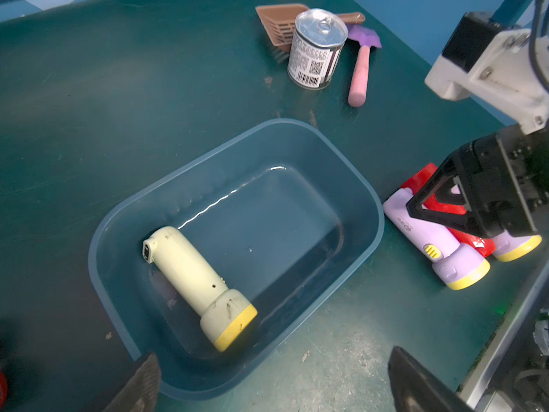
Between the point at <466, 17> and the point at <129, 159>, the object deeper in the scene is the point at <129, 159>.
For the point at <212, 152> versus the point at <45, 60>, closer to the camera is the point at <212, 152>.
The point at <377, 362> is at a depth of 23.0cm.
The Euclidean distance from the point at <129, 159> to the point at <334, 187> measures 24.4cm.
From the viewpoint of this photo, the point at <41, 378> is 18.4cm away.
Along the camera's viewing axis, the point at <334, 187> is 27.4cm out.
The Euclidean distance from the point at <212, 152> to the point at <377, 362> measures 25.7cm.
